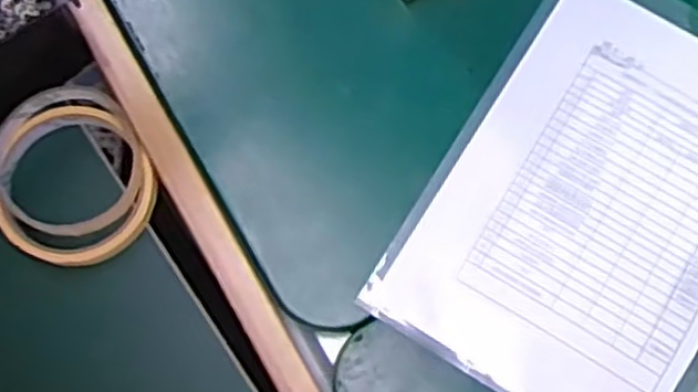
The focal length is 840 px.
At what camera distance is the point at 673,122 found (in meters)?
0.446

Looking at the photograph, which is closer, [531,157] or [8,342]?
[531,157]

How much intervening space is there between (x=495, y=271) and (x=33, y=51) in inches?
10.64

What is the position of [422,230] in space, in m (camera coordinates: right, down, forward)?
(0.037, 0.018, 0.428)

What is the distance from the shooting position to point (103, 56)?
0.440 meters

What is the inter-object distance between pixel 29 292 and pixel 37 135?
0.294ft

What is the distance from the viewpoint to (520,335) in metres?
0.417

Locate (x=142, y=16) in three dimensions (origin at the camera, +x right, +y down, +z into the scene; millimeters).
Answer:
(-110, -95, 451)

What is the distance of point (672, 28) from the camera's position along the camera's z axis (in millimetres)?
458

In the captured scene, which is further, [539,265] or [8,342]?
[8,342]

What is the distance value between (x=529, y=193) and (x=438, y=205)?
47 millimetres

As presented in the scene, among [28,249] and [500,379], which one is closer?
[500,379]

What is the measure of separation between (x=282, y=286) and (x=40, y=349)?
0.180m

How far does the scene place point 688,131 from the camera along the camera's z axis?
0.445m

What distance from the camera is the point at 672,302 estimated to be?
42.1cm

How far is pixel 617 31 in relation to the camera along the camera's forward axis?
45.6cm

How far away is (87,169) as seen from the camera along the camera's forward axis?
499mm

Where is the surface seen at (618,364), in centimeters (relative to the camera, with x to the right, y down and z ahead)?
(13.2, 8.3, 41.4)

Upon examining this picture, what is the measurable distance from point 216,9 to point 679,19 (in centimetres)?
24.7

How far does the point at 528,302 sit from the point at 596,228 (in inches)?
2.06

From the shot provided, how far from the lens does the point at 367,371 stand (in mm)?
408
